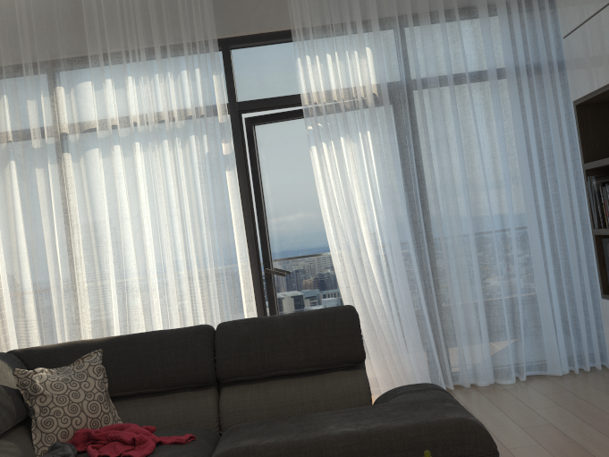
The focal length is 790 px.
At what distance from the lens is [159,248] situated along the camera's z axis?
16.7 feet

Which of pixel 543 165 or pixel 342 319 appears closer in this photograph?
pixel 342 319

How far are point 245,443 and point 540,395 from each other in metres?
2.47

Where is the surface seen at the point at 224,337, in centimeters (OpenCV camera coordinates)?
(-35, 48, 350)

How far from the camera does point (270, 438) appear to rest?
281 centimetres

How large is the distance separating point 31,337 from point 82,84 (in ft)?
5.55

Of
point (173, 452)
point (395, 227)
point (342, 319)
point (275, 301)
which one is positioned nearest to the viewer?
point (173, 452)

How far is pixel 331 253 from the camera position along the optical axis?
4964 mm

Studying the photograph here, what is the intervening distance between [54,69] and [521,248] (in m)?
3.29

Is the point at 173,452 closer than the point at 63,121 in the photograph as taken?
Yes

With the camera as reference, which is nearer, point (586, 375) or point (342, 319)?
point (342, 319)

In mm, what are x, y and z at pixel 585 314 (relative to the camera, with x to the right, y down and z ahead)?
(1831, 559, 5185)

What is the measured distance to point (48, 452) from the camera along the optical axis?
2974 mm

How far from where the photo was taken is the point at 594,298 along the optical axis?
5.20 m

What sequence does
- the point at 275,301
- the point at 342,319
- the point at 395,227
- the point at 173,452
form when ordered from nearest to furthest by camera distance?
the point at 173,452 → the point at 342,319 → the point at 395,227 → the point at 275,301

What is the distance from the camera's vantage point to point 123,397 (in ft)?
11.3

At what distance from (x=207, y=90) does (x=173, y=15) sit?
59 cm

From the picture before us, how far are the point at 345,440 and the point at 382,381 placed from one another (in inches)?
80.7

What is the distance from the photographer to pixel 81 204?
16.6ft

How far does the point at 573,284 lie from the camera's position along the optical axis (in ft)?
16.8

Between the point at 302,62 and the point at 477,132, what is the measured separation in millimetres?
1208

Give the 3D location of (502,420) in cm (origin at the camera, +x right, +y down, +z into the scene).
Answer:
(105, 102, 423)

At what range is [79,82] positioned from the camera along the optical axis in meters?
5.21
